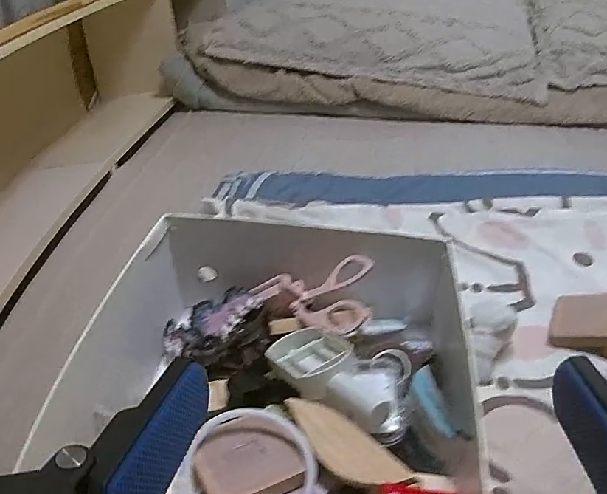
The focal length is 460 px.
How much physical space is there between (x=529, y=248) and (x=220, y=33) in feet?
2.38

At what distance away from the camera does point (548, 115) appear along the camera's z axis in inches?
29.84

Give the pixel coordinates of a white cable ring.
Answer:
(253, 470)

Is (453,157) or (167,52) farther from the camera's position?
(167,52)

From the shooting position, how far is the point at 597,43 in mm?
716

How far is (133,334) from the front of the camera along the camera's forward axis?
1.159 feet

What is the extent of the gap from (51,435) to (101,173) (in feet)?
1.82

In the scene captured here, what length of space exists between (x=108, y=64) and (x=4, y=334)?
72.4 centimetres

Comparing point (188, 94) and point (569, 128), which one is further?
point (188, 94)

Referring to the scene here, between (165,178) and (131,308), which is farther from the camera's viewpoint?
(165,178)

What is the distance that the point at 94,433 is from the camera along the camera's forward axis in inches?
11.18

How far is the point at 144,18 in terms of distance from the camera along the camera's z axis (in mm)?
868

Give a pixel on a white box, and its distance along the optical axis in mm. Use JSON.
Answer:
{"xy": [459, 352], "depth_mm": 293}

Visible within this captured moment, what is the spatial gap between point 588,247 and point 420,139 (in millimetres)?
376

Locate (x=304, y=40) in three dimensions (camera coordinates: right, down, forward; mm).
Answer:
(-9, -405, 830)

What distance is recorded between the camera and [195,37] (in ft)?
2.85

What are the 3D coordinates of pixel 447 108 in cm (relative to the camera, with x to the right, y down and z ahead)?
(26.7, -26.3, 79.8)

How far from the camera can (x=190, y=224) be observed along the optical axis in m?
0.41

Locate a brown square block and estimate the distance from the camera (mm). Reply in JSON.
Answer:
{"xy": [588, 319], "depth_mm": 370}

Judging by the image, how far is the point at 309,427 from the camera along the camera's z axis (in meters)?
0.27
